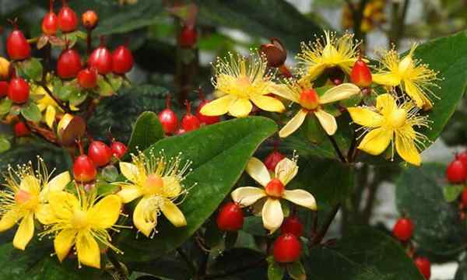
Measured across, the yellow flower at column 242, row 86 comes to 2.7 centimeters.
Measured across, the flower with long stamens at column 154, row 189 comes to 2.5 centimeters.
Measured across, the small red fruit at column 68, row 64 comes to 0.9 centimeters.
